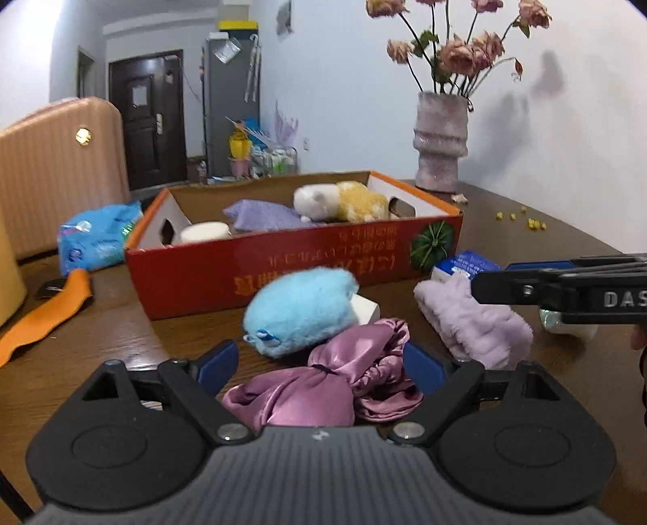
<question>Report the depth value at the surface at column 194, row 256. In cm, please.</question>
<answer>22.5 centimeters from the camera.</answer>
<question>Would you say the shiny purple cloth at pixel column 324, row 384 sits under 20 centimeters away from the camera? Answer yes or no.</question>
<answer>yes</answer>
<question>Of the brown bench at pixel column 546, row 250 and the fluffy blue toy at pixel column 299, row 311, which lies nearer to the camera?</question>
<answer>The fluffy blue toy, it seems.</answer>
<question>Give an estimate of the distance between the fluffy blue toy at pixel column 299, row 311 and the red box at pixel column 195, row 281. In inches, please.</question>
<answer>4.0 inches</answer>
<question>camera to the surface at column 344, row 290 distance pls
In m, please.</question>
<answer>Estimated at 0.206 meters.</answer>
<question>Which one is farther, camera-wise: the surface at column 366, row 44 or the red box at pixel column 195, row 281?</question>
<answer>The surface at column 366, row 44 lies farther out.</answer>
